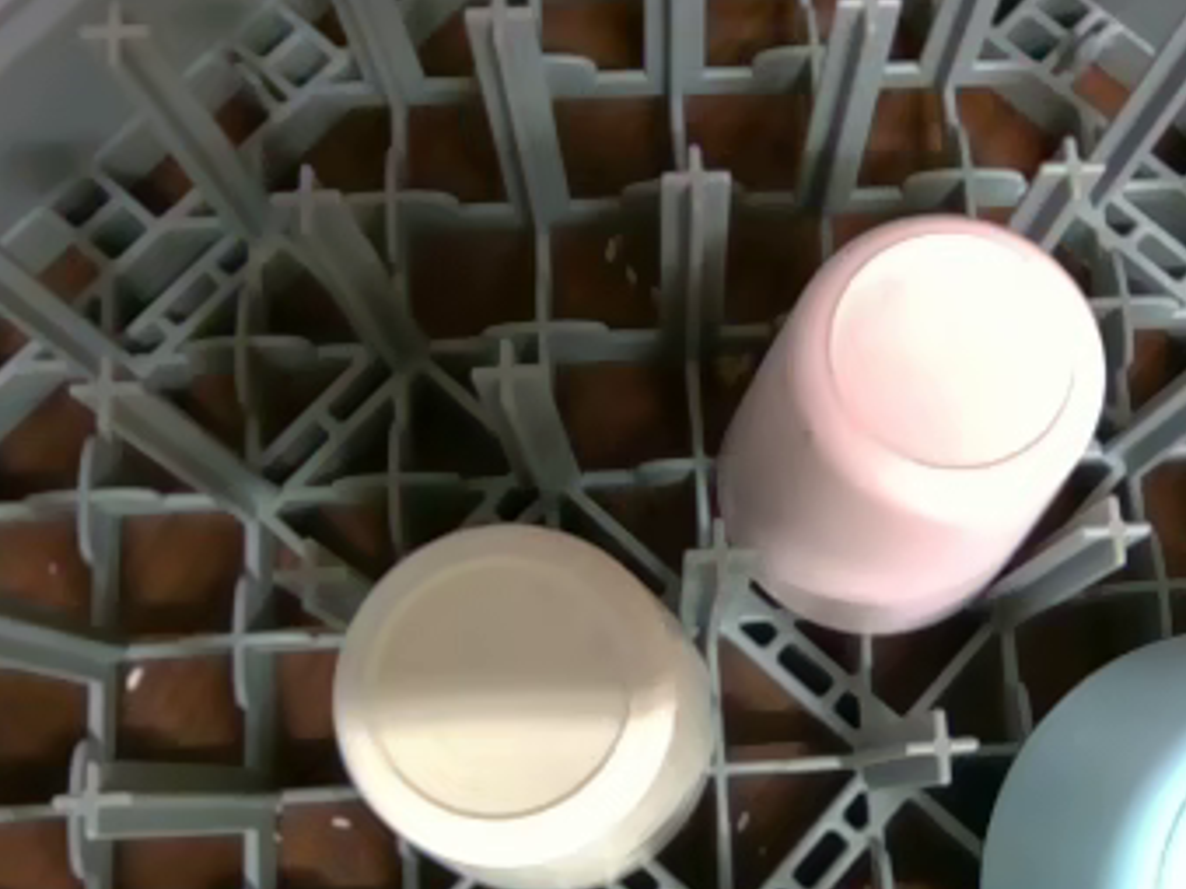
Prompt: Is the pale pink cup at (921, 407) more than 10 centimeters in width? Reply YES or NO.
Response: NO.

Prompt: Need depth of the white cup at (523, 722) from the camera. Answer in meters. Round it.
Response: 0.19

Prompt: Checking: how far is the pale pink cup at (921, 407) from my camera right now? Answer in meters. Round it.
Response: 0.20

